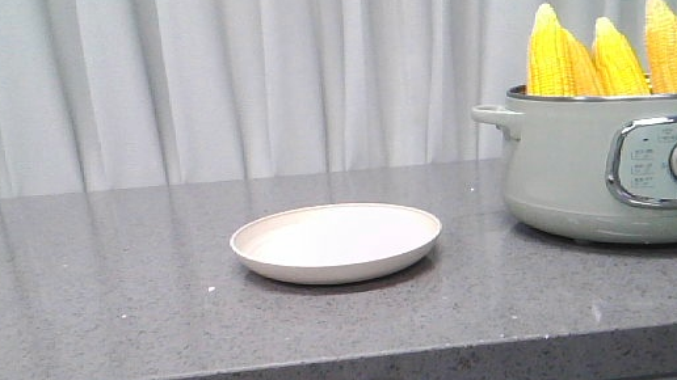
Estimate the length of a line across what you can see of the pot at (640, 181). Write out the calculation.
Real size: about 12.2 cm
Edges: (635, 96), (645, 242)
Size in pixels = sqrt((645 - 635)^2 + (242 - 96)^2) = 146 px
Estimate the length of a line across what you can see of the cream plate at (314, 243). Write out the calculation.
Real size: about 18.3 cm
Edges: (230, 243), (433, 243)
Size in pixels = 433 - 230 = 203 px
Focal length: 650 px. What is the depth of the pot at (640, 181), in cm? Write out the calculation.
Depth = focal length * real size / size in pixels = 650 * 12.2 / 146 = 54.3 cm
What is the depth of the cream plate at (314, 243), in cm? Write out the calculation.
Depth = focal length * real size / size in pixels = 650 * 18.3 / 203 = 58.6 cm
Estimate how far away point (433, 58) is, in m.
0.984
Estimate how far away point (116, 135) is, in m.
0.978
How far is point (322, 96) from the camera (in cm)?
99.8
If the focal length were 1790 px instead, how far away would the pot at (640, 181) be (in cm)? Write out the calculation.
Depth = focal length * real size / size in pixels = 1790 * 12.2 / 146 = 149.6 cm
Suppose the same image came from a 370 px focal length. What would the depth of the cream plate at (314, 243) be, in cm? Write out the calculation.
Depth = focal length * real size / size in pixels = 370 * 18.3 / 203 = 33.4 cm
